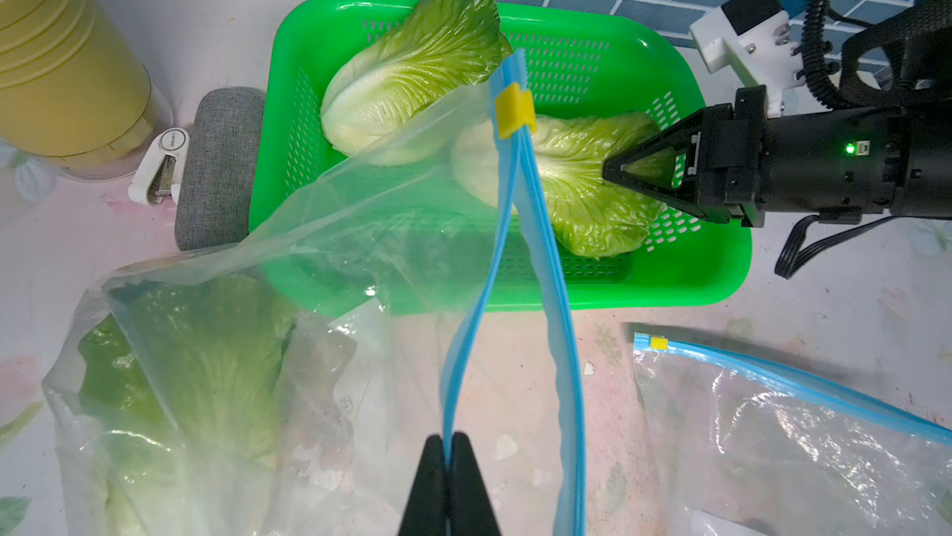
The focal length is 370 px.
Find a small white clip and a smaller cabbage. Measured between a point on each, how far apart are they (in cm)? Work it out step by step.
Small white clip: at (158, 175), depth ≈ 32.3 cm
Smaller cabbage: at (600, 214), depth ≈ 29.3 cm
Gap in the image plane ≈ 37.3 cm
Depth gap = 32.3 - 29.3 = 3.0 cm
Distance = √(gap in the image plane² + depth gap²) = √(37.3² + 3.0²) = 37.4 cm
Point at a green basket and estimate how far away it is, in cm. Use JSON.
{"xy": [604, 67], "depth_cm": 37.0}
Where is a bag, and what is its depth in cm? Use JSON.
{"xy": [781, 454], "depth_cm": 33.5}
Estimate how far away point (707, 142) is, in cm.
21.9
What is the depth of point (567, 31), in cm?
34.5
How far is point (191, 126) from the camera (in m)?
0.359
